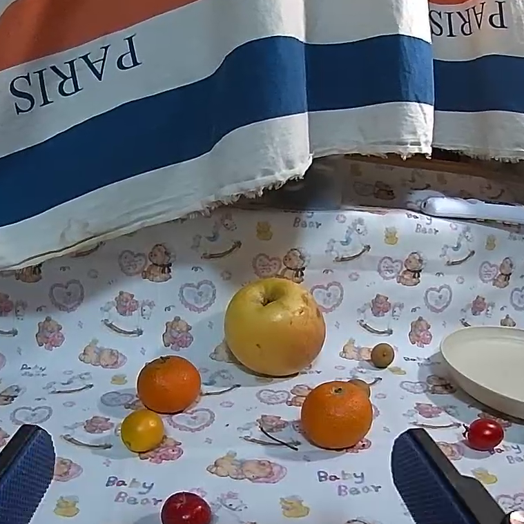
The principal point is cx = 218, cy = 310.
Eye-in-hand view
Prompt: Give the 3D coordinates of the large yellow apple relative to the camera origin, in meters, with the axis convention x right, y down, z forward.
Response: (0.045, 0.009, 0.348)

